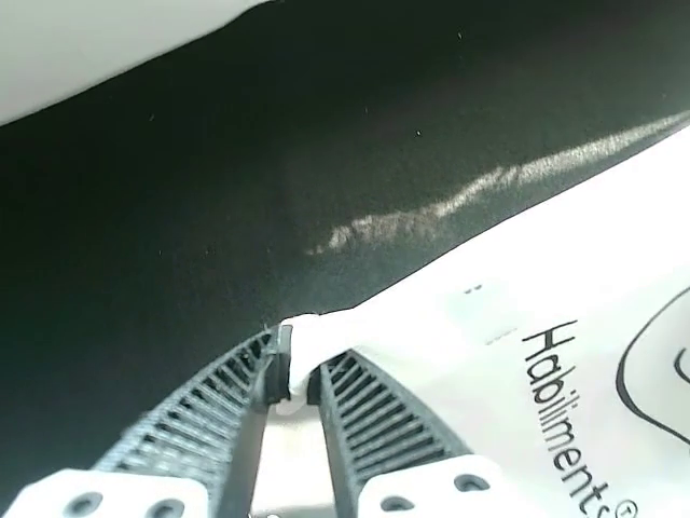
From the lens, the point at column 169, row 118 is about 33.0cm away.
In this image, the depth of the point at column 233, row 66 is roughly 32.1cm.
In this photo, of the point at column 177, row 179 and the point at column 676, row 95, the one closer to the camera is the point at column 676, row 95.
distance from the point at column 396, row 191 to the point at column 500, row 133 is roughly 6.4cm
The point at column 291, row 68 lies at roughly 30.8cm from the camera.
